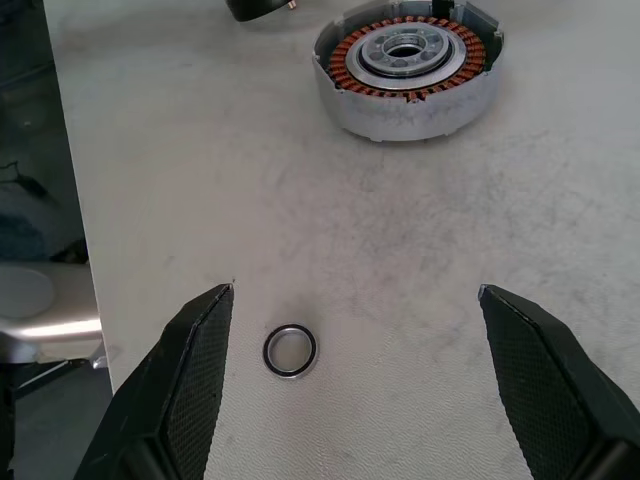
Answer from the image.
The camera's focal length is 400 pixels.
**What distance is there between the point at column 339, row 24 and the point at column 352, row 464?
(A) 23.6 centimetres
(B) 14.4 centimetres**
A

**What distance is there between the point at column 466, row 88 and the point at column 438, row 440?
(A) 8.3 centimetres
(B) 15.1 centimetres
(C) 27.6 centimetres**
B

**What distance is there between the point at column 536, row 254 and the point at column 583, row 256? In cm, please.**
1.7 centimetres

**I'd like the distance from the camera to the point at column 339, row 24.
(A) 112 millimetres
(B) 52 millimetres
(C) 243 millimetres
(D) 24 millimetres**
C

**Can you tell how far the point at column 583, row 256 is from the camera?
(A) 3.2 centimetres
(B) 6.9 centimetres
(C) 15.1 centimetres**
C

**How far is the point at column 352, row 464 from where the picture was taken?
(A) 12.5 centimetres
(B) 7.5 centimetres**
A

